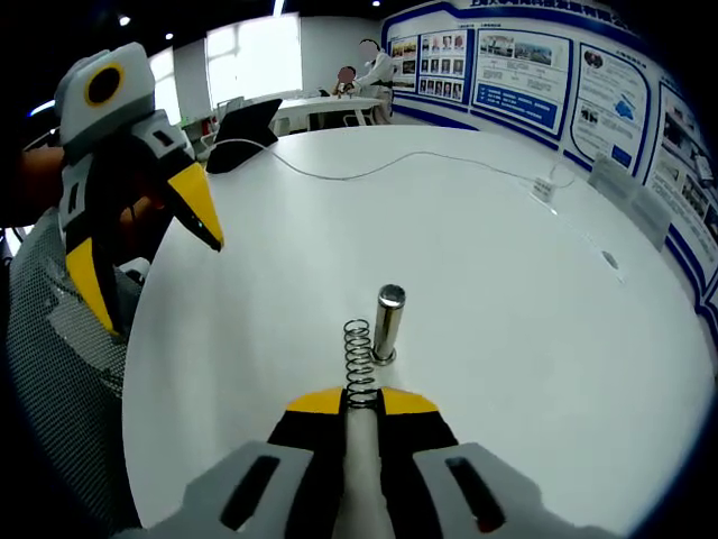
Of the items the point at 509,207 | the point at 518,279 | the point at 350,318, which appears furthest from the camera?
the point at 509,207

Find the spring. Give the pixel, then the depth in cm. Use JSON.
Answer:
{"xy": [357, 359], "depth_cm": 13.4}

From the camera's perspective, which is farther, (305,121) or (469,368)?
(305,121)

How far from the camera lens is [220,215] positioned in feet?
0.83

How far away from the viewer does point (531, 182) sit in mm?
365

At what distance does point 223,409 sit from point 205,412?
0.046ft

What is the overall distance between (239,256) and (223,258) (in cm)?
1.8

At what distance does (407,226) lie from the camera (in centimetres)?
22.8

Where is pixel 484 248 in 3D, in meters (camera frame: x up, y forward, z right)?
(0.028, 0.207, 0.117)

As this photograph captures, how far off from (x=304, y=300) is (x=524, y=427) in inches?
6.75

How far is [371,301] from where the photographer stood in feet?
0.54

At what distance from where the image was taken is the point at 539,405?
0.10 m

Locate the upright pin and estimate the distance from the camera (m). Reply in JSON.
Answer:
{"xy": [389, 323], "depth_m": 0.101}

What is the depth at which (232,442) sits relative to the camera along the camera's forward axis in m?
0.09

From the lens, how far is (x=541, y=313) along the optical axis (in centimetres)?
15.4

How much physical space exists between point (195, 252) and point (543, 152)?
2.45 m

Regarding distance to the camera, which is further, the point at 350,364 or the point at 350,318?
the point at 350,318

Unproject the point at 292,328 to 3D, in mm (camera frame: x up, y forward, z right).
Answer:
(-33, 148, -47)

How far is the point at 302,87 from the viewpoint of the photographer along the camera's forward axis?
10.129ft
